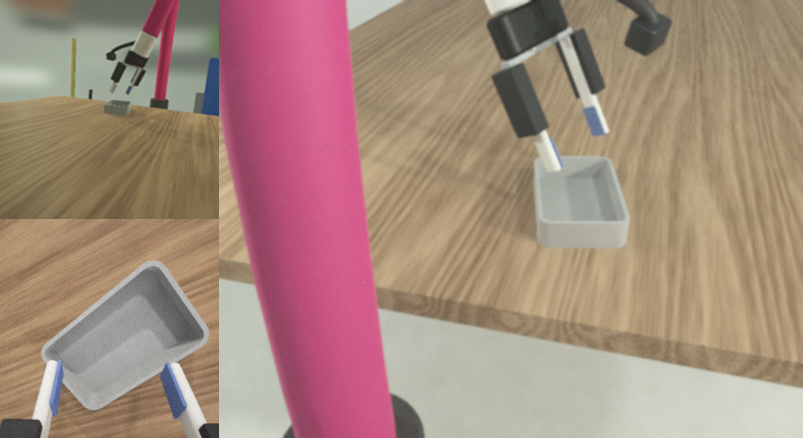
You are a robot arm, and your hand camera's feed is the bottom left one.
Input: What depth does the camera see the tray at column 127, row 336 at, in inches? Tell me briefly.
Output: Around 7.2 inches.
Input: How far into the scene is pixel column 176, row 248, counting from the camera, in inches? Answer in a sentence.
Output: The depth is 6.6 inches.
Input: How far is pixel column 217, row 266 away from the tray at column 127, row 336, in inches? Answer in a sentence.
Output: I get 4.0 inches.
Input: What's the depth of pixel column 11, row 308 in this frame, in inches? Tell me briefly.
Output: Maybe 7.2 inches.
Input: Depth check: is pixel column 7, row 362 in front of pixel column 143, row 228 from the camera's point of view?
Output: no
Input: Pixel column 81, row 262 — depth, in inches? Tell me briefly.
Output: Looks like 6.8 inches.
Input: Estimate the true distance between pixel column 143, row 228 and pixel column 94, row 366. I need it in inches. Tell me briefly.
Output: Roughly 5.6 inches.
